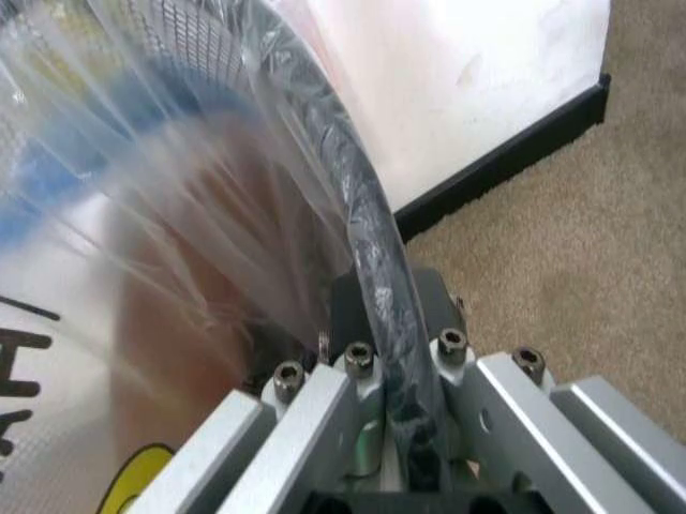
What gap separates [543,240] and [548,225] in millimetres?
18

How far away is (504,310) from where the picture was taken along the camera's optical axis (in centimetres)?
42.8

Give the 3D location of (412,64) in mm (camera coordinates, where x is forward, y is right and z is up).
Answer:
(373, 77, 158)

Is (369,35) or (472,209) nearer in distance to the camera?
(369,35)

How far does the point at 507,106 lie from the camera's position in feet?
1.433

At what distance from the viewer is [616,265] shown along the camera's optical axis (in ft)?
1.320

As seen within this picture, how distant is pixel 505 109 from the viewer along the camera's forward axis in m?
0.439

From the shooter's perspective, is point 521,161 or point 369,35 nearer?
point 369,35

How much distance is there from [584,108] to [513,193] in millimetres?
122

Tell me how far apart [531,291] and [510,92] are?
0.186 m

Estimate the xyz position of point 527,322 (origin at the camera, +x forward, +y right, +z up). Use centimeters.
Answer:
(41.2, 22.2, -5.6)

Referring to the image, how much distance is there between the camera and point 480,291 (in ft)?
1.468

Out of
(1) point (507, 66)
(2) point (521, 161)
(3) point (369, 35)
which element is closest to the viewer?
(3) point (369, 35)

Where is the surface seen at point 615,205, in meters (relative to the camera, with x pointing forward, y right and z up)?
(0.432, 0.345, 0.052)

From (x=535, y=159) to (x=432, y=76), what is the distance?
20.5 cm

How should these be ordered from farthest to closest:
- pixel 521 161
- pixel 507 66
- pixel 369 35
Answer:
pixel 521 161
pixel 507 66
pixel 369 35

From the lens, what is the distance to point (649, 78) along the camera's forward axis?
488 millimetres

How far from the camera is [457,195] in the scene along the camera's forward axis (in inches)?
19.17

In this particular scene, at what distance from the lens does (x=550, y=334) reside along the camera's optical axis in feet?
1.303

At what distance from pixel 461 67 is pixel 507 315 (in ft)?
0.740

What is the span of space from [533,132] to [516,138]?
2.3 centimetres

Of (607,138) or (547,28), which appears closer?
(547,28)

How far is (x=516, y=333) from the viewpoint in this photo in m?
0.410
